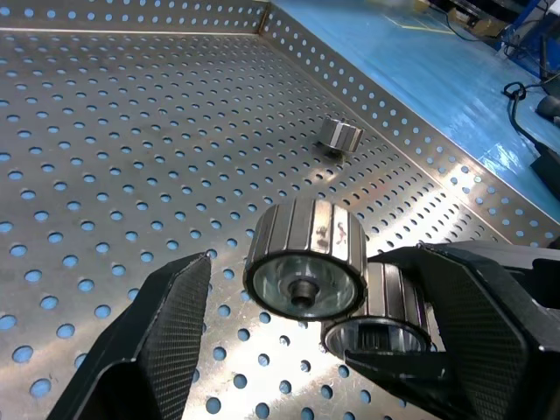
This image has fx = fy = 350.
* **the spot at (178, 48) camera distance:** 32.9 cm.
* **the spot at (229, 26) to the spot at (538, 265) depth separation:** 28.1 cm.
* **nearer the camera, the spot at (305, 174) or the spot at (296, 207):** The spot at (296, 207).
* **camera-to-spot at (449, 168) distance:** 34.3 cm.
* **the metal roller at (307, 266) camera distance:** 9.0 cm.
